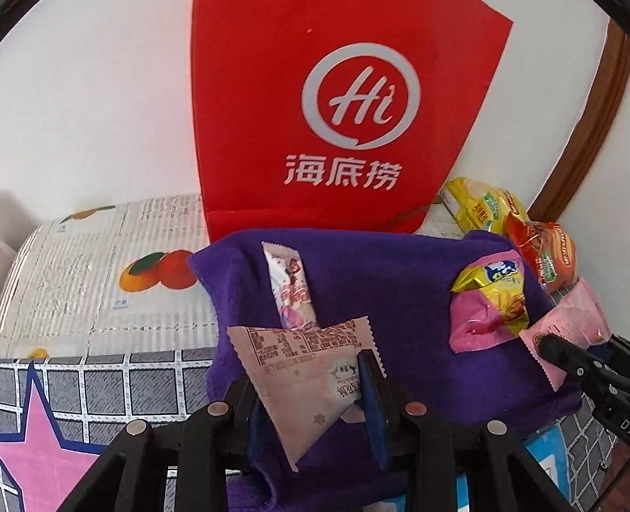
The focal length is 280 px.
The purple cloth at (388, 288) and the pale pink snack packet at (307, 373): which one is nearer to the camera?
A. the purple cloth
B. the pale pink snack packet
B
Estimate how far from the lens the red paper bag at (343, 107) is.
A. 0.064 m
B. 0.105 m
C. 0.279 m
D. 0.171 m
D
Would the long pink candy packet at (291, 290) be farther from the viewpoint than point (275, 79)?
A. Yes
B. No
A
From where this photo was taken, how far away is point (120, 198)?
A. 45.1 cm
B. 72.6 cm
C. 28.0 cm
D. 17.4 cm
C
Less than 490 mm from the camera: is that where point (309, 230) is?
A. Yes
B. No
A
